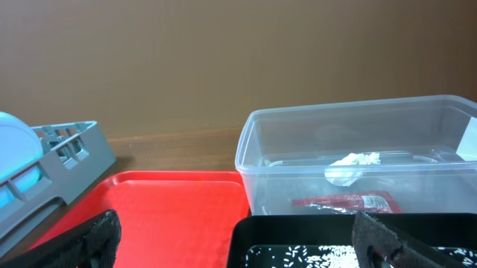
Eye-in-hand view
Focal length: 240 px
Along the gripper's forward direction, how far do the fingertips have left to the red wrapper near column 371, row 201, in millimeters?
139 mm
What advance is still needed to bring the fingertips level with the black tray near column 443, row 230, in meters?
0.120 m
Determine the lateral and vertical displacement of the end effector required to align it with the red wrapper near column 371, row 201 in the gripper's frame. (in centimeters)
14.8 cm right and 10.7 cm down
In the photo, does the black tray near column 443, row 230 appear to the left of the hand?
No
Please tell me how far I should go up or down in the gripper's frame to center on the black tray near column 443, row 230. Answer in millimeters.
129 mm down
